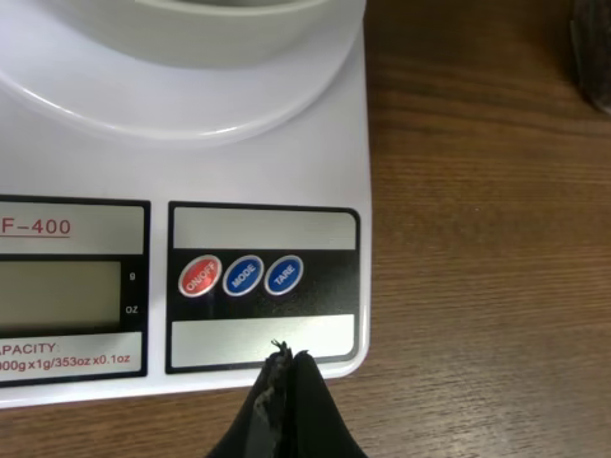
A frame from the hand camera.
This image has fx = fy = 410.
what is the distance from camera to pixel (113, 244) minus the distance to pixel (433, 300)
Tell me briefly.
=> About -2.2 inches.
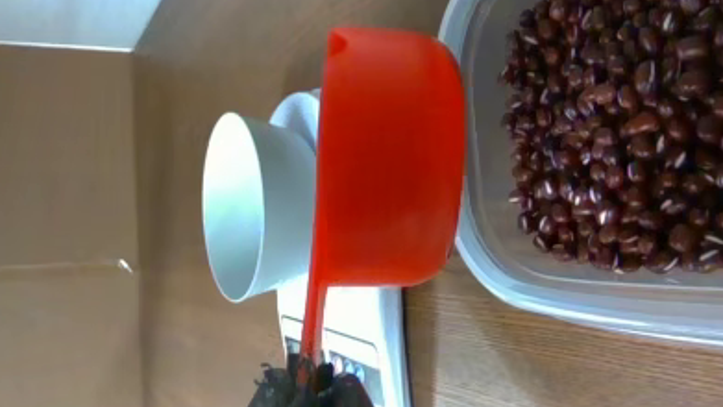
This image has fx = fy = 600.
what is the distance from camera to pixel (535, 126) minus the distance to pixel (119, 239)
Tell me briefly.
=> About -35.2 inches.
